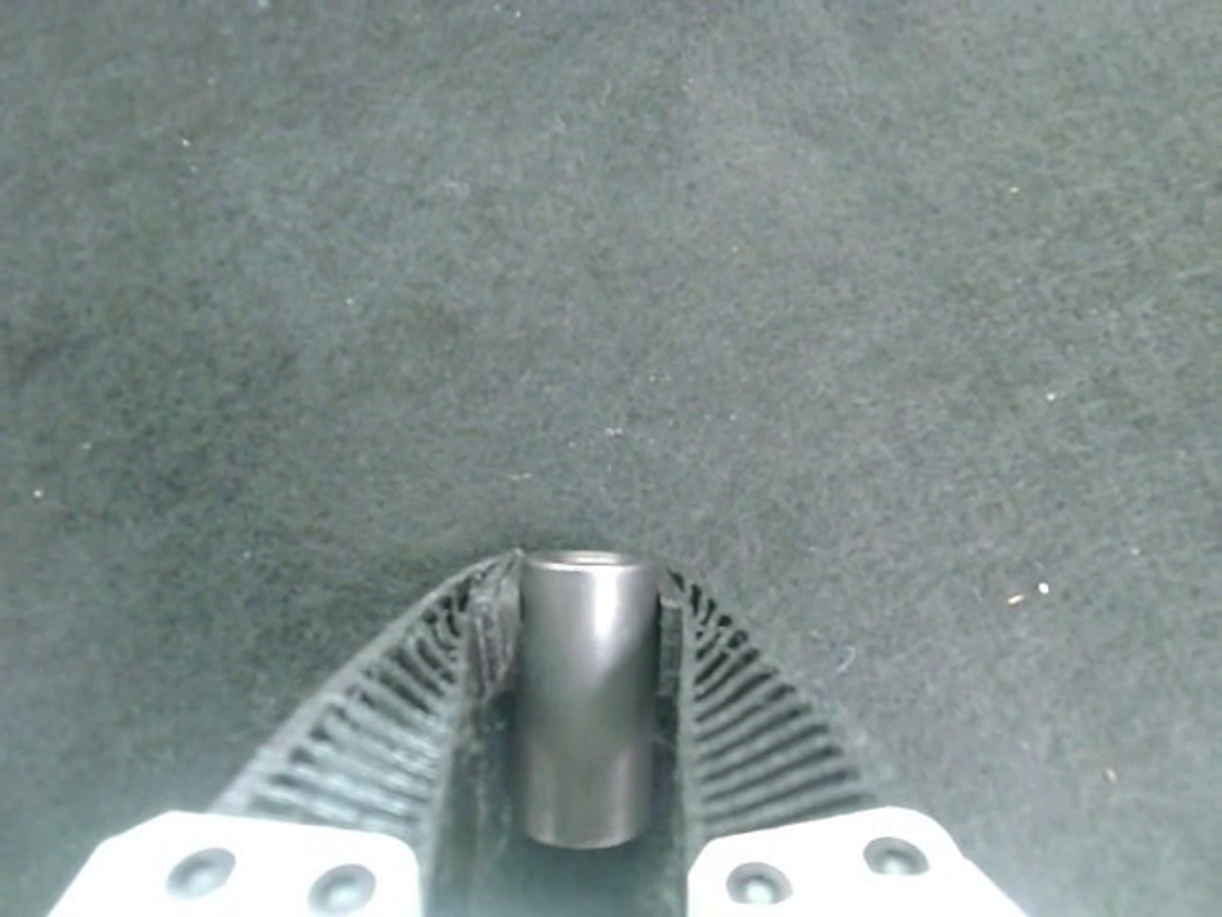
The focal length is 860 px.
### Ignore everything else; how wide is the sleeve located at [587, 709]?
~17 mm

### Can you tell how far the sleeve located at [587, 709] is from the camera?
~109 mm

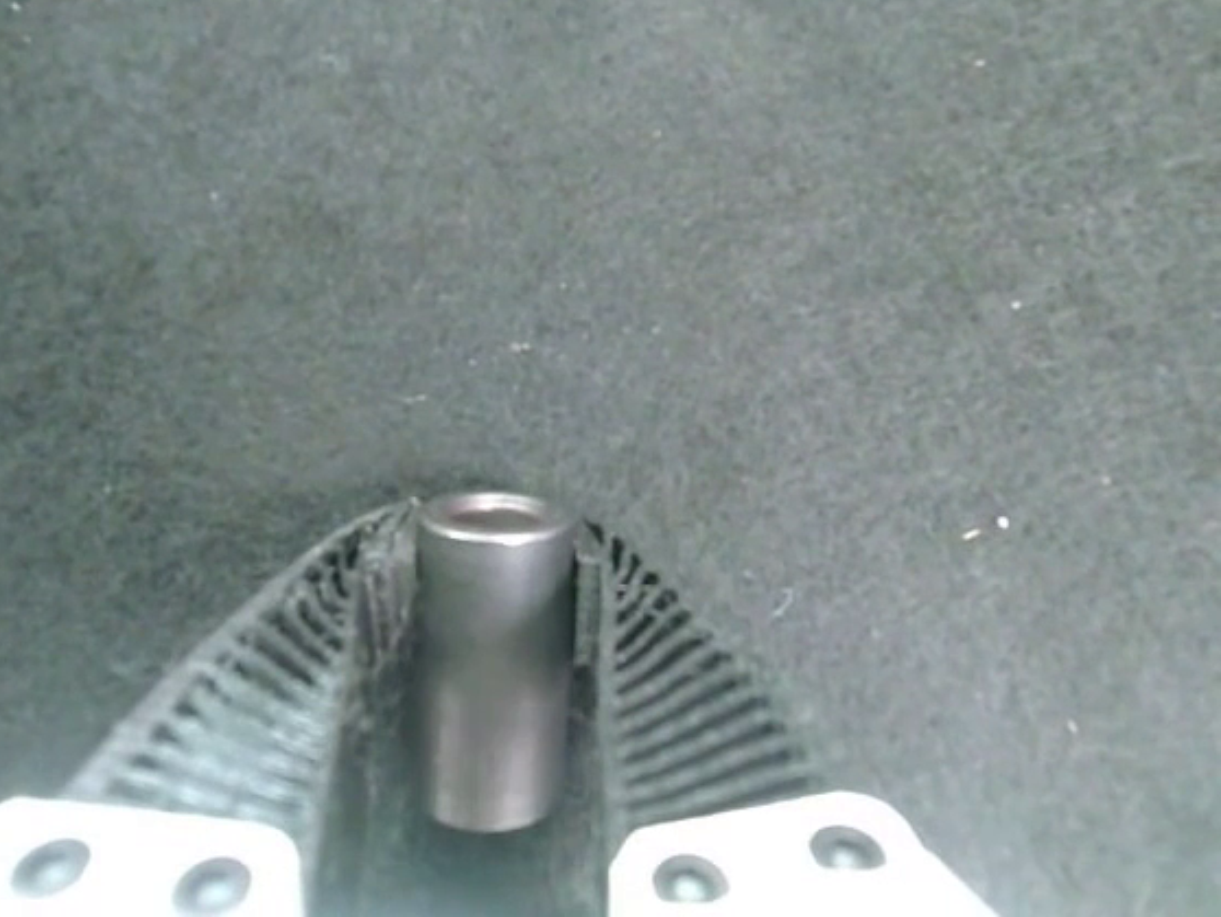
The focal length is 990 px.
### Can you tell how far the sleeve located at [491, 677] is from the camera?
~110 mm

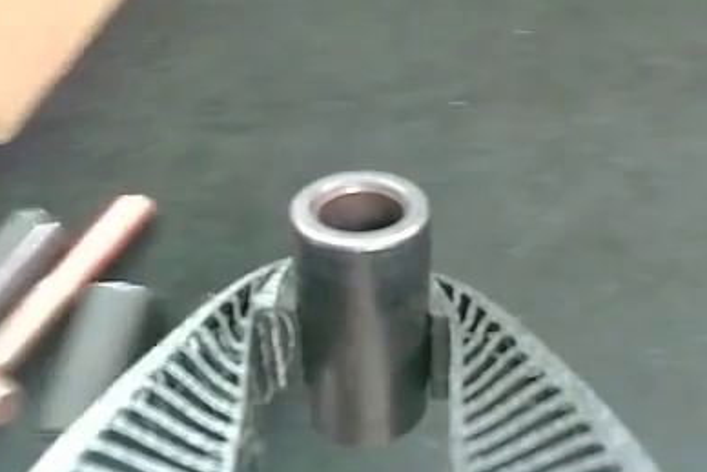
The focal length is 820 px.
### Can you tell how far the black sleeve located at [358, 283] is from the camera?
~106 mm

